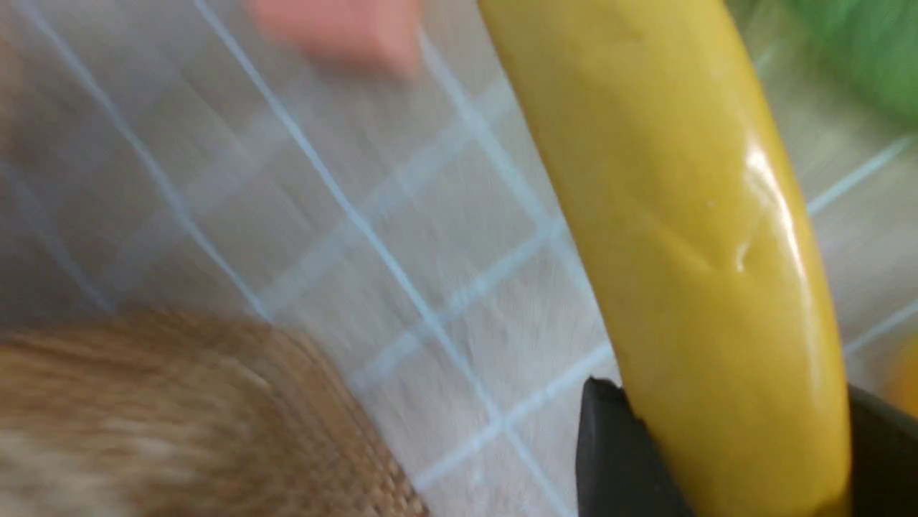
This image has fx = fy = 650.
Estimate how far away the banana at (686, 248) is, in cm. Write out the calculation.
Physical span ≈ 3.2 cm
Edges: (592, 285), (805, 203)
Span in the image = √((805 - 592)² + (285 - 203)²) = 228 px
Distance from the camera = focal length × physical span / span in the image = 650 × 3.2 / 228 = 9.1 cm
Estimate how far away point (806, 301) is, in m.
0.083
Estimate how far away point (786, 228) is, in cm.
8.3
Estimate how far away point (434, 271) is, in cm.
21.7
